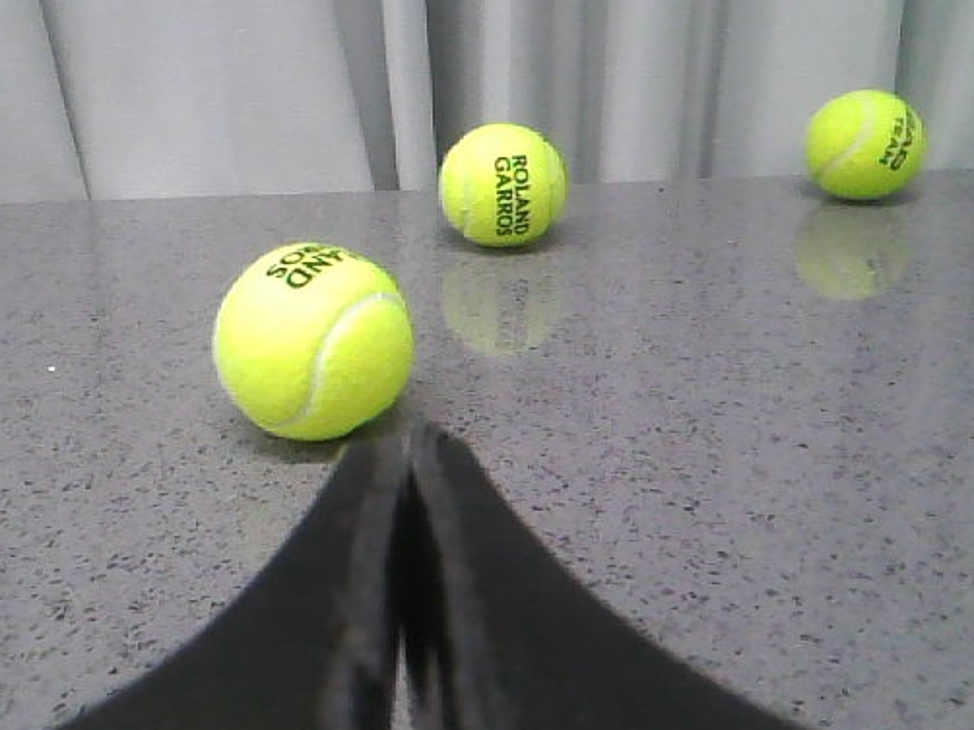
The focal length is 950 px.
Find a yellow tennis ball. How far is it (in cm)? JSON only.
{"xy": [313, 340], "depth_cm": 30.1}
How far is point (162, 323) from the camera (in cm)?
45.0
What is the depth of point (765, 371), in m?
0.373
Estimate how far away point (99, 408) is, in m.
0.370
